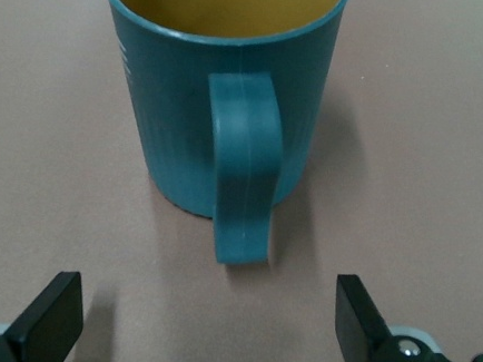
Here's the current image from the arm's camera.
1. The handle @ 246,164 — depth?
I'd estimate 0.11 m.
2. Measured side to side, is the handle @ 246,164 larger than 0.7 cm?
yep
